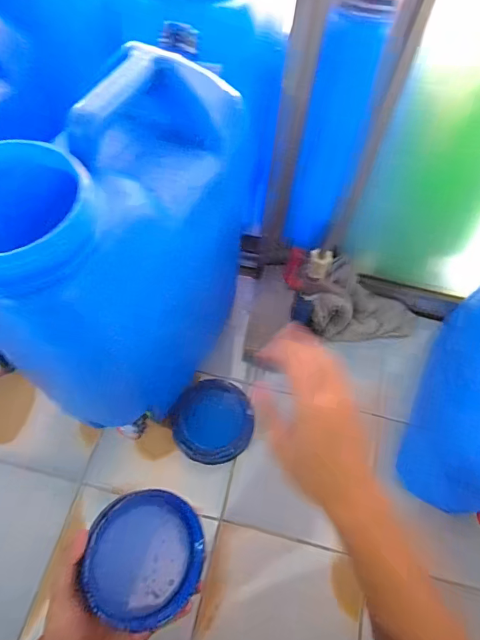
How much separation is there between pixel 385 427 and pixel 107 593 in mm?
434

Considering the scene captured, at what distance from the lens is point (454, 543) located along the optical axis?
0.60 m

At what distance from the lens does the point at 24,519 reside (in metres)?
0.69

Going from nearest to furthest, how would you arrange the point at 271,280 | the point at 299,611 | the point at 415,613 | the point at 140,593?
the point at 415,613 < the point at 140,593 < the point at 299,611 < the point at 271,280

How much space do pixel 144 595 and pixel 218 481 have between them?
20.4cm

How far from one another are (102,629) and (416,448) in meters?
0.42

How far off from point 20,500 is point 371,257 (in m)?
0.69

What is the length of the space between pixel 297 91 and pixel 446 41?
0.900ft

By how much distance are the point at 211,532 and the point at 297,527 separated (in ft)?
0.39

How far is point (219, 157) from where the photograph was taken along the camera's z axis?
1.473 ft

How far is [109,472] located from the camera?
622 mm

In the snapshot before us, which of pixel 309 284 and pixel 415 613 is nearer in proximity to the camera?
pixel 415 613

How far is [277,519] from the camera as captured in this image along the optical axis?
593mm

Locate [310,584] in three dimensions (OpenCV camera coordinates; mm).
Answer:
(92, 346, 559)

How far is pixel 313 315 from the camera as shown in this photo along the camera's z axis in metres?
0.69

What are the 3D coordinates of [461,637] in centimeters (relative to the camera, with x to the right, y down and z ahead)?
(17.4, 24.9, 33.5)

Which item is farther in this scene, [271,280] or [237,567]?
[271,280]

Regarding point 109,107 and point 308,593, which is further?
point 308,593

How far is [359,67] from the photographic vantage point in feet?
1.56

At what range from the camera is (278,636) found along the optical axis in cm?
53.2

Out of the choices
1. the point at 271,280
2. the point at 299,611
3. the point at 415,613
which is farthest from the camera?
the point at 271,280

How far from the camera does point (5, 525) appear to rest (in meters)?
0.67

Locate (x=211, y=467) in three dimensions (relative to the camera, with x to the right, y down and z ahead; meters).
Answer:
(-0.041, 0.214, 0.623)
